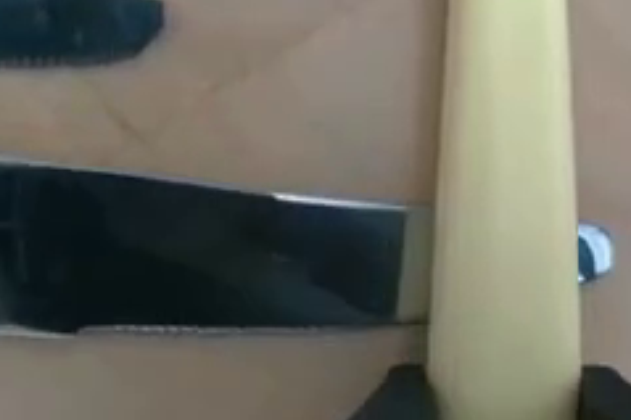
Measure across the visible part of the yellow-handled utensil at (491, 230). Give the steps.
Actual size ≈ 1.6 cm
Endpoints: (435, 230), (577, 231)
Size in pixels = √((577 − 435)² + (231 − 230)²) = 142 px
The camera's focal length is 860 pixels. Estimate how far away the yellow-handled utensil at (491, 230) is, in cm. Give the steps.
Depth = focal length × actual size ÷ size in pixels = 860 × 1.6 ÷ 142 = 9.7 cm
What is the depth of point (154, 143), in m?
0.092
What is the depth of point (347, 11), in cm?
9.5
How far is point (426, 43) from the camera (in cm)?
9.8
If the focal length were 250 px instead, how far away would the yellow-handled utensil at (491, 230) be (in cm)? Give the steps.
Depth = focal length × actual size ÷ size in pixels = 250 × 1.6 ÷ 142 = 2.8 cm
